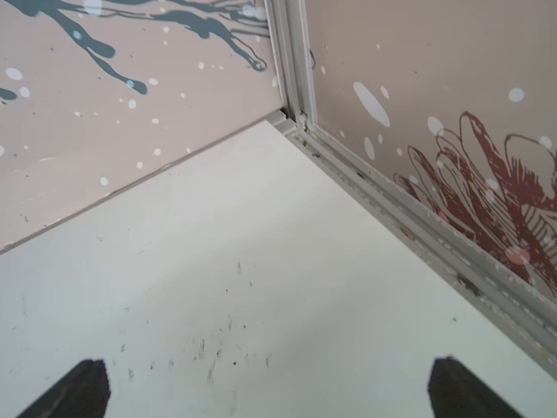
| distance from camera to the spot at pixel 215,183 | 41.9 cm. |
| estimated depth of the spot at pixel 503,211 | 31.8 cm. |
| the spot at pixel 503,211 ↔ the spot at pixel 126,11 distance | 45.4 cm. |
| far object the spot at pixel 126,11 vs the spot at pixel 426,293 | The spot at pixel 126,11. |
| 3D dist the spot at pixel 249,7 to the spot at pixel 215,183 | 24.1 cm. |
| the spot at pixel 249,7 observed depth | 46.1 cm. |
| the spot at pixel 538,320 z distance from camera | 28.5 cm. |
| the spot at pixel 186,20 depth from viewpoint | 42.9 cm. |
